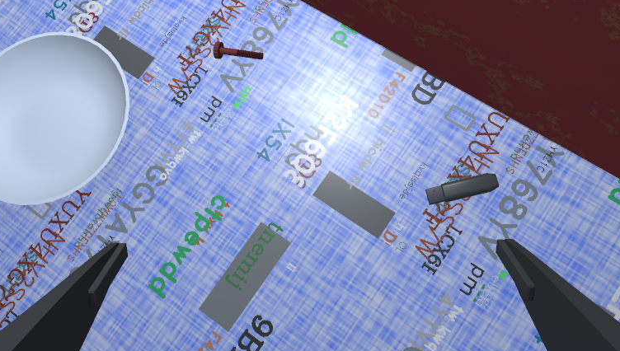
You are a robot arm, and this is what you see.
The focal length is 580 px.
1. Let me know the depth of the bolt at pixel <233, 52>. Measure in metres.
It's about 0.495 m away.
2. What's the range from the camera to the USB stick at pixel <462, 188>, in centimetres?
That's 43.3 cm.
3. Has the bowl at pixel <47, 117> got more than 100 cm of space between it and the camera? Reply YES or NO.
NO
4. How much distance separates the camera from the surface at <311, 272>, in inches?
About 17.5 in from the camera.
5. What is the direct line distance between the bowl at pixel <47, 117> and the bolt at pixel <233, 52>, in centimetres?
About 17.4 cm, straight-line.
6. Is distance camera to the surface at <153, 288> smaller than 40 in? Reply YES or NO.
YES
